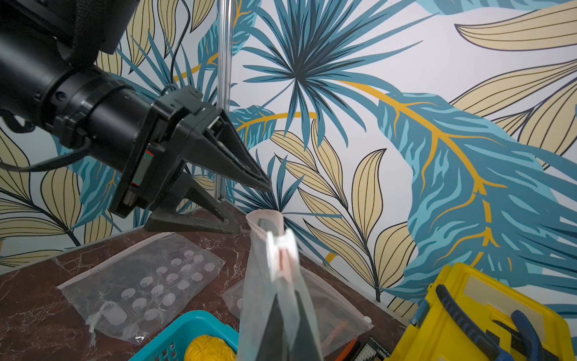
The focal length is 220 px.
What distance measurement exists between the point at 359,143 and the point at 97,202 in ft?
2.411

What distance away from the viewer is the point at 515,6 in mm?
352

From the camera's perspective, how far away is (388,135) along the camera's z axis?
50.0cm

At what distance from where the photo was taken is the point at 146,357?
11.01 inches

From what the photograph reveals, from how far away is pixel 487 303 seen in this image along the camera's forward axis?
35.1cm

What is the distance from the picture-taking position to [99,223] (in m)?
0.635

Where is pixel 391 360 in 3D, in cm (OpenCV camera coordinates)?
(13.0, 21.2, 28.2)

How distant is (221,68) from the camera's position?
0.753 metres

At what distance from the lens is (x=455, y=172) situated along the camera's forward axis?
1.438 feet

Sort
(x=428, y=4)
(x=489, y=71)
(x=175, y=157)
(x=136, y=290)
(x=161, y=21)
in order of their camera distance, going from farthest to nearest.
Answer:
(x=161, y=21)
(x=136, y=290)
(x=428, y=4)
(x=489, y=71)
(x=175, y=157)

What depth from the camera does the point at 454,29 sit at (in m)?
0.400

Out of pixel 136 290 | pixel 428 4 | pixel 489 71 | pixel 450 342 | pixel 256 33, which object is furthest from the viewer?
pixel 256 33

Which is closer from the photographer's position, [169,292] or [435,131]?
[435,131]

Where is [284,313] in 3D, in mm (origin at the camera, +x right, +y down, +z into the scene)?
(-1, 44, 79)

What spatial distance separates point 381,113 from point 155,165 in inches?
19.03

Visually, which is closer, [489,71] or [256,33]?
[489,71]

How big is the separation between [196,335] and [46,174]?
1.731ft

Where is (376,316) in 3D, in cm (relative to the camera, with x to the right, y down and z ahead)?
(20.3, 29.3, 51.6)

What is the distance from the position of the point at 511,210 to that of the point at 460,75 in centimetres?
24.4

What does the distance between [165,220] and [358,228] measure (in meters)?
0.502

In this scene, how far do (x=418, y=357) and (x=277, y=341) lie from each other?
0.927 feet

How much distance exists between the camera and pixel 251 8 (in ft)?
2.178

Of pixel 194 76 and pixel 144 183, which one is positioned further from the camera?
pixel 194 76
